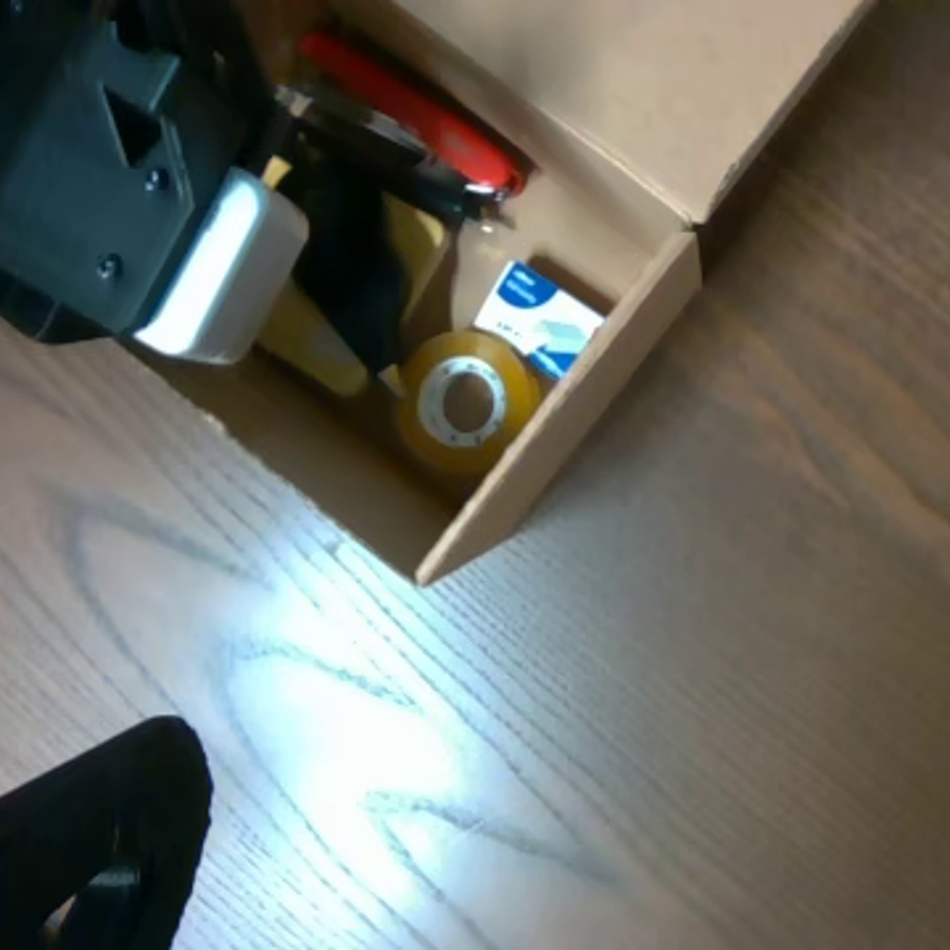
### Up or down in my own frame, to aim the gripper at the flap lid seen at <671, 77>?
up

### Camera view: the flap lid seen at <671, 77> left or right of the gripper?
right

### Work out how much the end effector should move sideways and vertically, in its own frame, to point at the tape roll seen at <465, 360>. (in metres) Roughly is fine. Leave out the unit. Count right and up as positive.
-0.05, -0.03

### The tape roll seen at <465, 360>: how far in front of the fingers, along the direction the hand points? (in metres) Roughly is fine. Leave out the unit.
0.25

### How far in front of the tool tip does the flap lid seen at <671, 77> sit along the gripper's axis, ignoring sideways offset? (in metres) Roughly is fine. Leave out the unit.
0.19

